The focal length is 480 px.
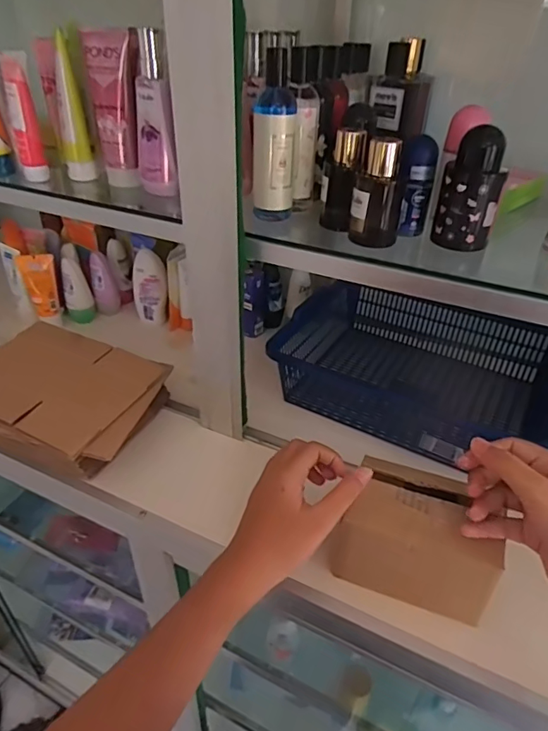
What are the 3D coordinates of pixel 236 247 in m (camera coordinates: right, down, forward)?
(-0.035, -0.109, 0.446)

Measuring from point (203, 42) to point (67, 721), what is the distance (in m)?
0.507

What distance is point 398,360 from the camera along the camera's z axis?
2.445 feet

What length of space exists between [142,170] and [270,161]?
0.583 ft

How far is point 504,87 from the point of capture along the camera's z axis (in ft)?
2.536

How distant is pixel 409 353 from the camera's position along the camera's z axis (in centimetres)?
75.7

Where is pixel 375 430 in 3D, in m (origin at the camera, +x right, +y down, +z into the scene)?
(0.129, 0.083, 0.613)

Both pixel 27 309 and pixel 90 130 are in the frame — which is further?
pixel 27 309

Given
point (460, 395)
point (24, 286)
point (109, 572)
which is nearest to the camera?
point (460, 395)

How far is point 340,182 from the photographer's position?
46.5cm

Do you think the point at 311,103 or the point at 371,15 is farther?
the point at 371,15

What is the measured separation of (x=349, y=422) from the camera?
0.621 m

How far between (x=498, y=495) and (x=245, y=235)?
0.320 m

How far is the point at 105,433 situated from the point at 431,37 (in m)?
0.788

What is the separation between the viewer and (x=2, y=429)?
1.658ft

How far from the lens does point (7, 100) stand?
567 millimetres

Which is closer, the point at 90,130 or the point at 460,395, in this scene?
the point at 90,130

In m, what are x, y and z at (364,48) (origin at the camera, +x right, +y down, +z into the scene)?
(0.111, -0.388, 0.591)

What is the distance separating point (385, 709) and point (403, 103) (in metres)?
1.310

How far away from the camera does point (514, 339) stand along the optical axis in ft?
2.264

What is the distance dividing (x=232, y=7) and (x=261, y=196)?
0.542ft

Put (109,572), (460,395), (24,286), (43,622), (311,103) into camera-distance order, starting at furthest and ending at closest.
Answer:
(43,622) → (109,572) → (24,286) → (460,395) → (311,103)

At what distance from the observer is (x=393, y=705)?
1180 millimetres
